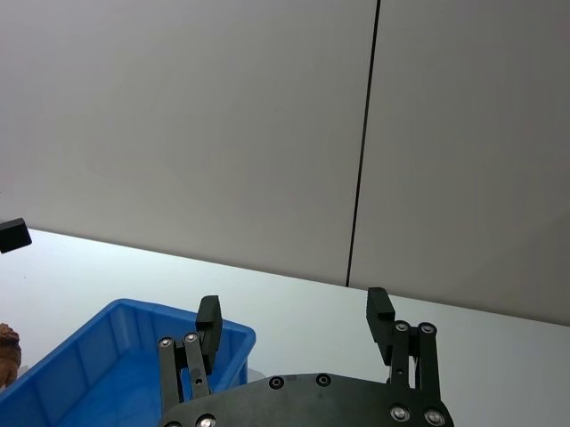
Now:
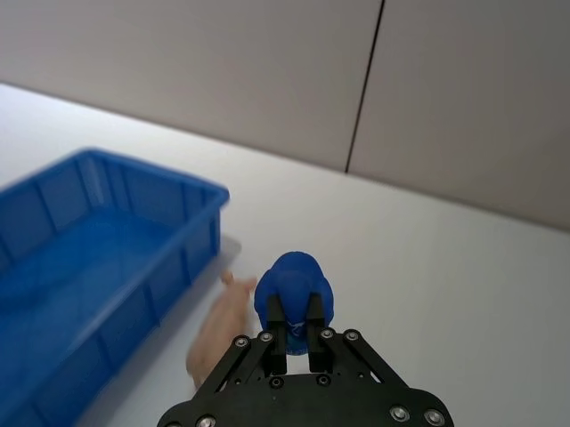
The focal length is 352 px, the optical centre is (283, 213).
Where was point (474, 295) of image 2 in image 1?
[490, 404]
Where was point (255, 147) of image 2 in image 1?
[259, 267]
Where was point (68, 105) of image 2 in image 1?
[79, 241]
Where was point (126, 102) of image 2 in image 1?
[136, 235]
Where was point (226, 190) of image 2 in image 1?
[253, 331]
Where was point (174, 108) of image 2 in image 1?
[181, 238]
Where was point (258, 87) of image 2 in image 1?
[260, 217]
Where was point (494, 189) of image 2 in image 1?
[482, 289]
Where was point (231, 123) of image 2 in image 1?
[236, 248]
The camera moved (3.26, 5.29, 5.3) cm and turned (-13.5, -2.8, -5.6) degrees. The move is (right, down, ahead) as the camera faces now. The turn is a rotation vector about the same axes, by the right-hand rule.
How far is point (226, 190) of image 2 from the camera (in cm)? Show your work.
In image 1: (253, 331)
Lens distortion: small
Without the rotation = (253, 331) rotated by (13.5, 2.8, 5.6) degrees = (264, 241)
Parallax in y = 241 - 190 = 51 px
Pixels from centre = 241 - 213 = 28 px
Depth = (focal length × move down - pixels from centre × move ahead) / parallax = (352 × 5.29 - 28 × 5.3) / 51 = (1862.08 - 148.4) / 51 = 1713.68 / 51 = 33.6 cm
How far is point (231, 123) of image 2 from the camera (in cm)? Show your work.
In image 1: (236, 248)
Lens distortion: small
Without the rotation = (236, 248) rotated by (13.5, 2.8, 5.6) degrees = (254, 161)
Parallax in y = 161 - 123 = 38 px
Pixels from centre = 161 - 213 = -52 px
Depth = (focal length × move down - pixels from centre × move ahead) / parallax = (352 × 5.29 - (-52) × 5.3) / 38 = (1862.08 - (-275.6)) / 38 = 2137.68 / 38 = 56.3 cm
